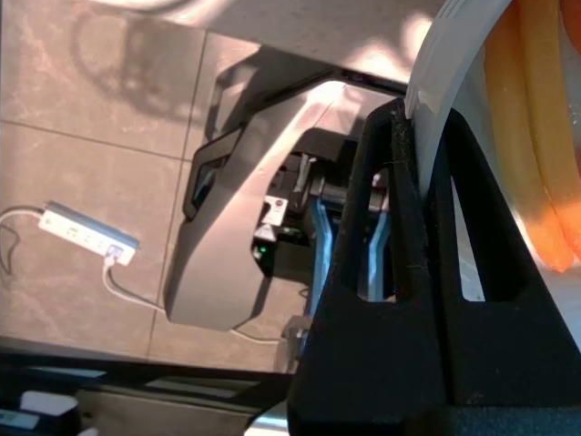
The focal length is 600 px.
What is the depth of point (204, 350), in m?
1.561
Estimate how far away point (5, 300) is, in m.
1.439
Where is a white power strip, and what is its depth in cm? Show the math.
Position in the image: (65, 222)
Edges: (43, 213), (134, 254)
Apparent span = sqrt((134 - 43)^2 + (254 - 213)^2) = 100 px
True span ≈ 21.3 cm
Depth = focal length * true span / apparent span = 600 * 21.3 / 100 = 127.8 cm
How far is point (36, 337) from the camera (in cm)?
150.4
